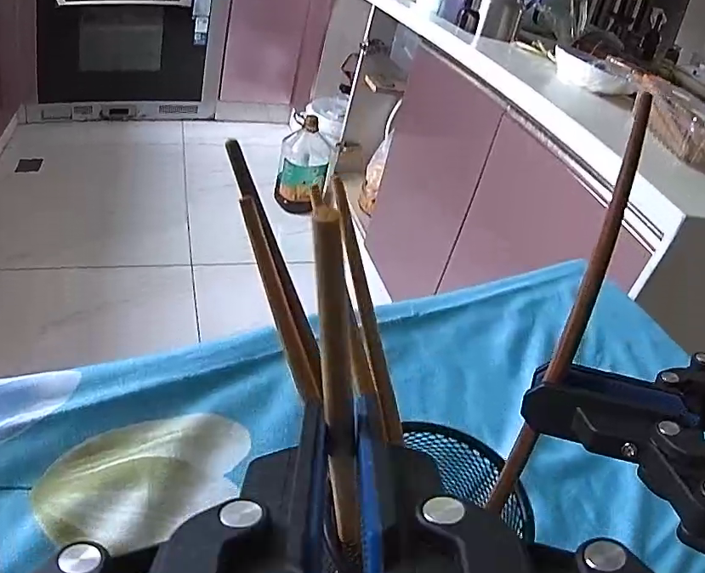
<question>How far back from the lens is the spot at (199, 312)? Tell me briefly.</question>
<answer>138.0 cm.</answer>
<question>Is the spot at (32, 0) set back farther from the camera than the spot at (503, 205)? (yes/no)</question>
<answer>yes</answer>
<question>Which is closer: the spot at (571, 80), the spot at (444, 504)? Answer in a sentence.</question>
<answer>That's the spot at (444, 504).</answer>
